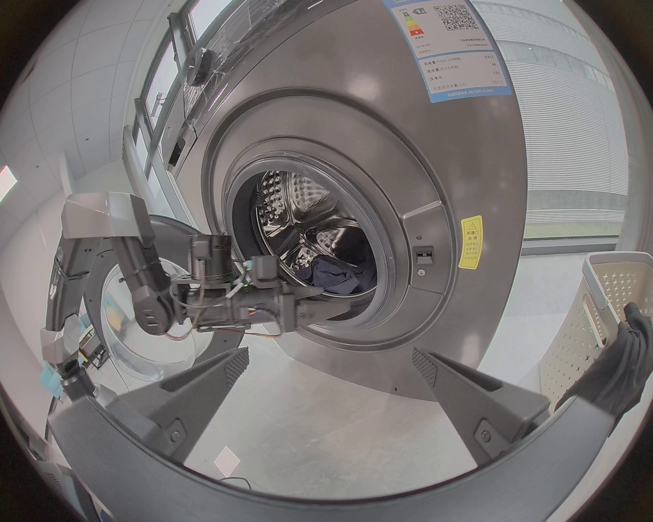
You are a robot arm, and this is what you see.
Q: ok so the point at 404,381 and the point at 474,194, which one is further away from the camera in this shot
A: point at 404,381
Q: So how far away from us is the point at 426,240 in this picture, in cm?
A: 16.1
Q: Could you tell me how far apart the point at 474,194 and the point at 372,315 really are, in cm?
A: 20.9
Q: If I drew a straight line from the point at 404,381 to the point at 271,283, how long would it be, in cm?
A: 37.2
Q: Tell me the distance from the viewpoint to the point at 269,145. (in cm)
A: 18.4
